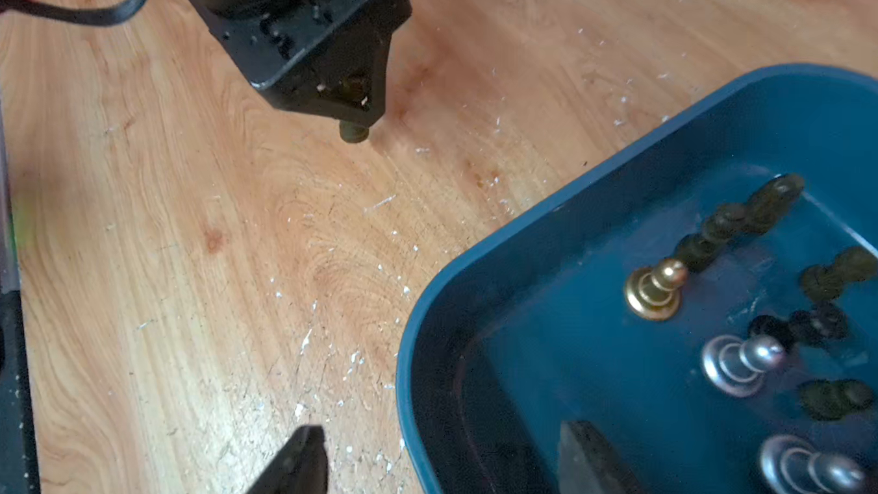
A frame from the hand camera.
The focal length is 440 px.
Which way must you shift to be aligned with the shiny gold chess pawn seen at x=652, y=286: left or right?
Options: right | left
right
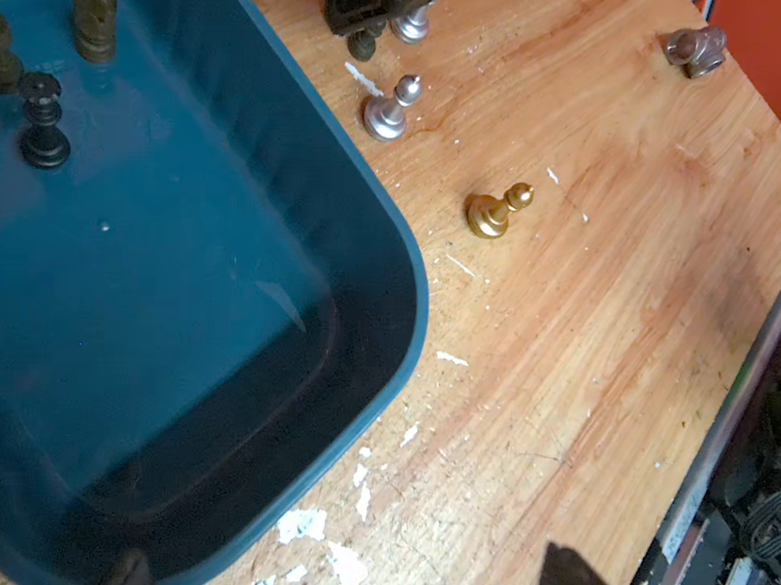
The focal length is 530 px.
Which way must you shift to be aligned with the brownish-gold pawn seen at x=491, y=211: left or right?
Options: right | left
right
